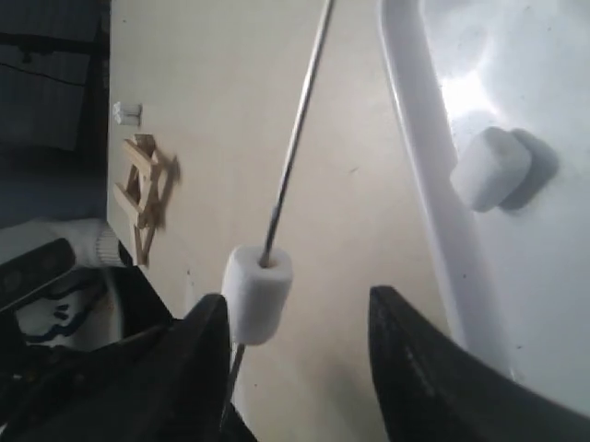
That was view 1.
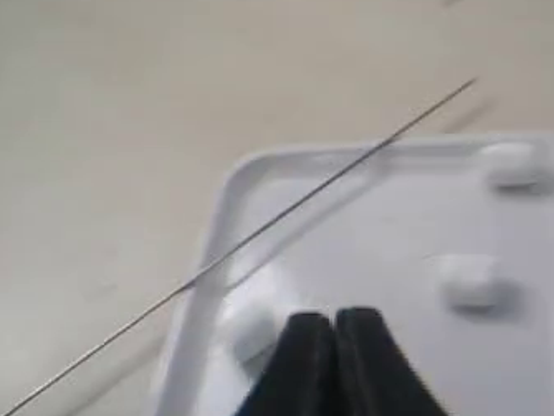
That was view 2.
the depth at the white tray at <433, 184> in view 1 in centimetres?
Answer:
Looks like 19.6 cm.
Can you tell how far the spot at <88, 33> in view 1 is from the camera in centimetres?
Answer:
It's about 149.8 cm away.
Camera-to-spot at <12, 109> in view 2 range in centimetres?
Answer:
About 57.6 cm.
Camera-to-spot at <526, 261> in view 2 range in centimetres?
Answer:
38.6 cm or so.
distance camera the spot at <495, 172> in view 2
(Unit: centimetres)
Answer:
Roughly 42.2 cm.
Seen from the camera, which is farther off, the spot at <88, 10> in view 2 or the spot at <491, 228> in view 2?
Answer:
I think the spot at <88, 10> in view 2.
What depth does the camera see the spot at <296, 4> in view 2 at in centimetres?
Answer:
57.9 cm from the camera.
